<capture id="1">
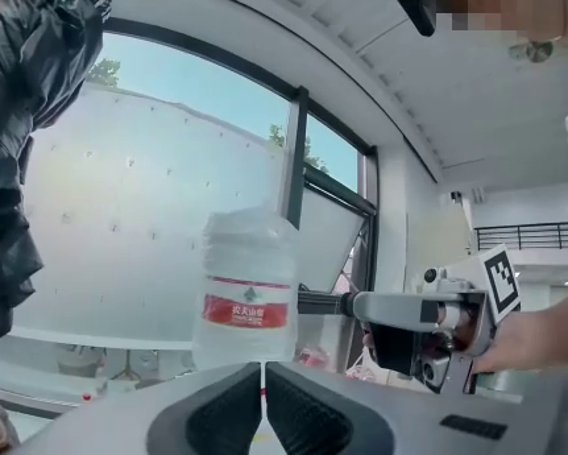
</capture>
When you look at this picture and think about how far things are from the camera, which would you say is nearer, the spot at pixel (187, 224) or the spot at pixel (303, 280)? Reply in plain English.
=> Between the spot at pixel (303, 280) and the spot at pixel (187, 224), the nearer to the camera turns out to be the spot at pixel (187, 224).
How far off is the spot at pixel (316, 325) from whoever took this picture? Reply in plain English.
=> In camera coordinates, the spot at pixel (316, 325) has a depth of 1.49 metres.
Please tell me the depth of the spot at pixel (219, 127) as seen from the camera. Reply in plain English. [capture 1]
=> The depth at the spot at pixel (219, 127) is 1.06 metres.
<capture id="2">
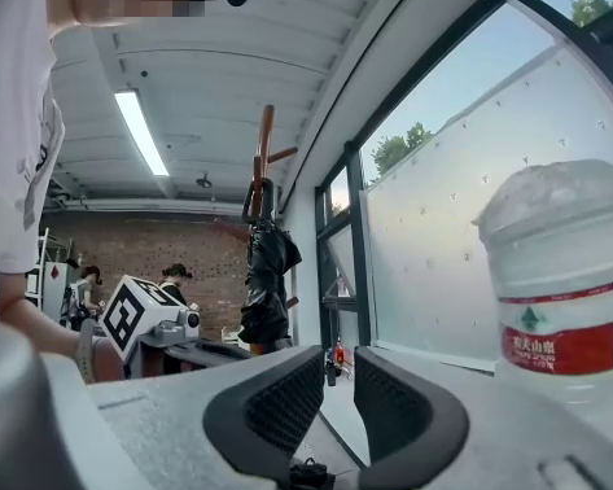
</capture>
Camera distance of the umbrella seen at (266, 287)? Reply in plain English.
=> The umbrella seen at (266, 287) is at a depth of 0.34 metres.
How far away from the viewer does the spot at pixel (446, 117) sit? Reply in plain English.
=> The distance between the lens and the spot at pixel (446, 117) is 0.79 metres.
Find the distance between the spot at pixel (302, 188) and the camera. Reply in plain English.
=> From the lens, the spot at pixel (302, 188) is about 2.60 metres away.
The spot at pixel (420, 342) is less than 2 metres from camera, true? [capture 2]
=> yes
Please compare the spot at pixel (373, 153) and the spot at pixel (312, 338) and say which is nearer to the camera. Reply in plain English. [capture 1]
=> Of the two, the spot at pixel (373, 153) and the spot at pixel (312, 338), the one nearest the camera is the spot at pixel (312, 338).
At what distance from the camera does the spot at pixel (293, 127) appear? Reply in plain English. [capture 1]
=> The estimated depth of the spot at pixel (293, 127) from the camera is 1.34 metres.
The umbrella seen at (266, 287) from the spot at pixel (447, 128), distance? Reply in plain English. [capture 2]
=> Measured point to point, the umbrella seen at (266, 287) and the spot at pixel (447, 128) are 1.16 metres apart.
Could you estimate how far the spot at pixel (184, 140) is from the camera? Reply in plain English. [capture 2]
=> Seen from the camera, the spot at pixel (184, 140) lies at a depth of 1.95 metres.
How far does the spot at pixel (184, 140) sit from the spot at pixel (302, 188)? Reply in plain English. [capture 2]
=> From the spot at pixel (302, 188) to the spot at pixel (184, 140) it is 1.54 metres.
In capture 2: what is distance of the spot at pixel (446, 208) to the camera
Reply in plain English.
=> Measured from the camera, the spot at pixel (446, 208) is 0.82 metres away.
